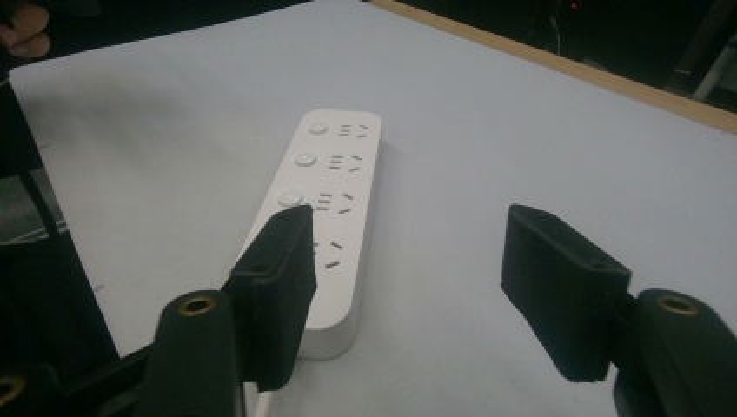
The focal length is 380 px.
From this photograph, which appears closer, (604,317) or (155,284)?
(604,317)

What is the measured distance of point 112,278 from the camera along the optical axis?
0.233m

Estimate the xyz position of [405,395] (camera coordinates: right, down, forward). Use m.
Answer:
(0.019, 0.093, 0.186)

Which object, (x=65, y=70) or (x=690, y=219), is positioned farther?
(x=65, y=70)

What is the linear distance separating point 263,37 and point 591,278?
56.2cm

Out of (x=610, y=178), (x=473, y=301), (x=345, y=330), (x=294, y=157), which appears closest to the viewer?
(x=345, y=330)

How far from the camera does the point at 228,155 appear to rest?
0.328 metres

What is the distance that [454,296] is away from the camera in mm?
229

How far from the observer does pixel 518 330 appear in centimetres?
21.3

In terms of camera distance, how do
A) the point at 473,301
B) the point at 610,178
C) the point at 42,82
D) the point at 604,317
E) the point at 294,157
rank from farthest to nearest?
the point at 42,82, the point at 610,178, the point at 294,157, the point at 473,301, the point at 604,317

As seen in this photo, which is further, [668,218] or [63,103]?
[63,103]

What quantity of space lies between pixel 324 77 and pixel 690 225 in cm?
37.4

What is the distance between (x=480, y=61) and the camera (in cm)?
48.7

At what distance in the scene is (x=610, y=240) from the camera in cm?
26.5

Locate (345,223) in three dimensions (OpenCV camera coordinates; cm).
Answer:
(-1.4, 0.9, 22.8)

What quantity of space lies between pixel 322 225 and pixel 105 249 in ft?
0.493

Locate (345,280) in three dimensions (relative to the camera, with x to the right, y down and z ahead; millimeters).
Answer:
(-12, 38, 199)

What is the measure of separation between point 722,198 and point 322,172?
1.039 ft

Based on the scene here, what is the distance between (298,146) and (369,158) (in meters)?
0.056

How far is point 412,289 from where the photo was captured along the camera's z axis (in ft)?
0.760

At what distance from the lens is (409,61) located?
0.479m

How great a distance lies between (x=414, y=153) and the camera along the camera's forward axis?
0.335m

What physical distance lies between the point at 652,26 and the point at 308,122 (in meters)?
1.944
